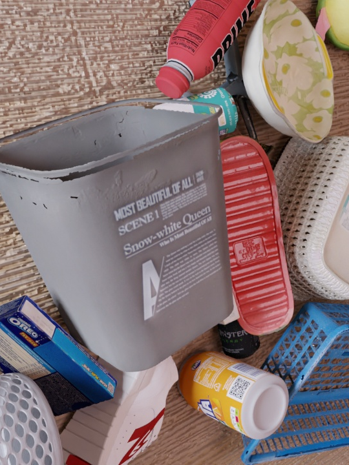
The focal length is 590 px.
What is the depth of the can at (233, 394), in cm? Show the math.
Opposite edges: (181, 366), (284, 418)
True size across the view: about 14.6 cm
Size in the image = sqrt((284 - 181)^2 + (418 - 366)^2) = 115 px
Depth = focal length * true size / size in the image = 590 * 14.6 / 115 = 74.9 cm
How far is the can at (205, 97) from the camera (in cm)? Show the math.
Opposite edges: (159, 104), (231, 132)
True size across the view: about 9.2 cm
Size in the image = sqrt((231 - 159)^2 + (132 - 104)^2) = 77 px
Depth = focal length * true size / size in the image = 590 * 9.2 / 77 = 70.5 cm
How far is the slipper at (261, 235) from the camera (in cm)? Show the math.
Opposite edges: (238, 136), (269, 334)
True size across the view: about 25.2 cm
Size in the image = sqrt((269 - 238)^2 + (334 - 136)^2) = 200 px
Depth = focal length * true size / size in the image = 590 * 25.2 / 200 = 74.3 cm
